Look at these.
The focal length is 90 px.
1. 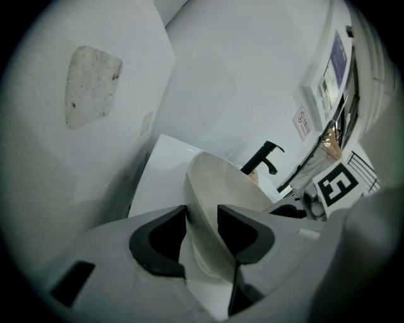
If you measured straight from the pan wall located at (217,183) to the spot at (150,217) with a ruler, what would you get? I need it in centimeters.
20 cm
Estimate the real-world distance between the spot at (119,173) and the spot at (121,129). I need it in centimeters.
9 cm
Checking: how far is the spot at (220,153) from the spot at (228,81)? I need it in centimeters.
28 cm
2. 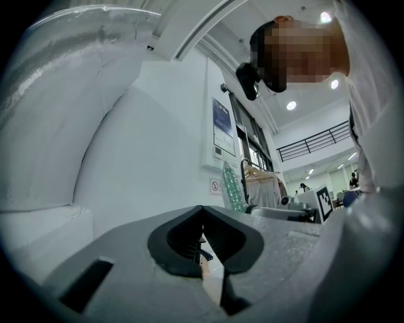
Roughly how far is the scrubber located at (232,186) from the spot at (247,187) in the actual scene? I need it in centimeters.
118 cm
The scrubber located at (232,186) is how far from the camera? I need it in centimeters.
10 cm
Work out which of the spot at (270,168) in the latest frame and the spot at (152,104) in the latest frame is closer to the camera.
the spot at (152,104) in the latest frame
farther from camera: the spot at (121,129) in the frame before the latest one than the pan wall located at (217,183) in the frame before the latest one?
no
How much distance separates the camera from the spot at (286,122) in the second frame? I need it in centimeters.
424 cm
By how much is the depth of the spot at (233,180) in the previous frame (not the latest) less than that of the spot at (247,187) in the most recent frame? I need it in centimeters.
81 cm
